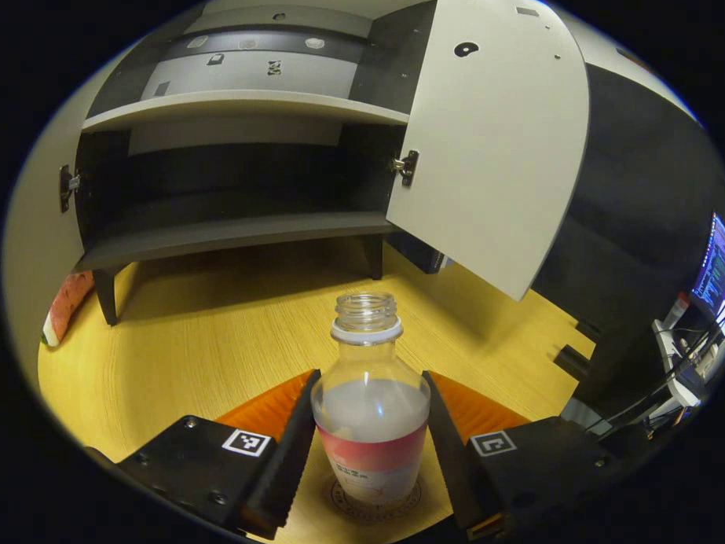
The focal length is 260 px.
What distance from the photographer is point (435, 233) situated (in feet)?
0.911

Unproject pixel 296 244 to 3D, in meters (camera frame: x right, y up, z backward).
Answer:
(-0.124, 0.058, -0.458)

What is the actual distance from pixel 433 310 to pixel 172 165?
566mm

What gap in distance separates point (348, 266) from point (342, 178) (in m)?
0.217

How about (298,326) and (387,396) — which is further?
(298,326)

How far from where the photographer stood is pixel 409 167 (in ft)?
0.971

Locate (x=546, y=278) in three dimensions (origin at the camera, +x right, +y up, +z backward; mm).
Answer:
(756, -31, -836)

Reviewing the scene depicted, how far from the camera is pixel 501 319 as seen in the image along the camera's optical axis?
35.1 cm

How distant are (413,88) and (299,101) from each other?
0.210m

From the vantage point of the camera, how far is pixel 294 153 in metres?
0.469

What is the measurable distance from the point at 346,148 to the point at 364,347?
485 mm

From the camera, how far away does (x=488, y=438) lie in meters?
0.062

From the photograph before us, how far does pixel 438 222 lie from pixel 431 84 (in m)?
0.224

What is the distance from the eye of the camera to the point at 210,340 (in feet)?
0.795

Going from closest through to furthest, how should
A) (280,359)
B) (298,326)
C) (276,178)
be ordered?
(280,359), (298,326), (276,178)

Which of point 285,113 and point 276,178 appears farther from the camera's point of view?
point 276,178

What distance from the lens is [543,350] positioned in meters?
0.295

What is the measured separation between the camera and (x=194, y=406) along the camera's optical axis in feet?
0.547

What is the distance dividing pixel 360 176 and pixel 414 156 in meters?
0.163

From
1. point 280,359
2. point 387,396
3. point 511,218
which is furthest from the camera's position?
point 280,359

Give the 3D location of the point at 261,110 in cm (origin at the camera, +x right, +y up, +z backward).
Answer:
(-15.2, 26.9, -27.5)

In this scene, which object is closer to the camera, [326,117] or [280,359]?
[280,359]

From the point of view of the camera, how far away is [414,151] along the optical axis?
0.283 meters
